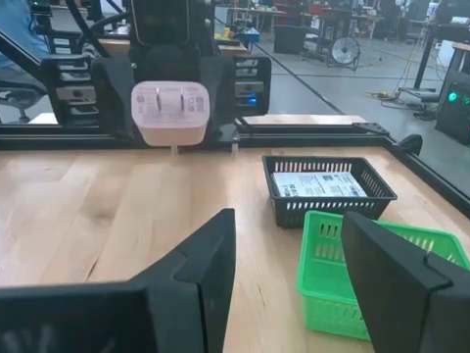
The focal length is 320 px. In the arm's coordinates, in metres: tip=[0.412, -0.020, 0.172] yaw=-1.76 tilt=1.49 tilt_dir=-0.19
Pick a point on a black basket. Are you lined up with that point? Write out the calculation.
Black basket: pixel (292, 207)
Spot straight below the gripper: below the image
Gap right in the image ≈ 0.022 m
Gap up in the image ≈ 0.230 m
Image right, in the arm's axes = (cos(yaw), sin(yaw)) = (cos(-1.76), sin(-1.76)) = (-0.188, -0.982)
Image up, in the arm's axes = (-sin(yaw), cos(yaw)) = (0.982, -0.188)
Move = gap right × image right + gap up × image up = 0.022 × (-0.188, -0.982) + 0.230 × (0.982, -0.188) = (0.222, -0.065) m
New position = tip + move = (0.412, -0.020) + (0.222, -0.065) = (0.634, -0.085) m
Length of the move = √(0.222² + (-0.065)²) = 0.231 m
Lined up (within 0.02 m)? 0.231 ≥ 0.02, so no
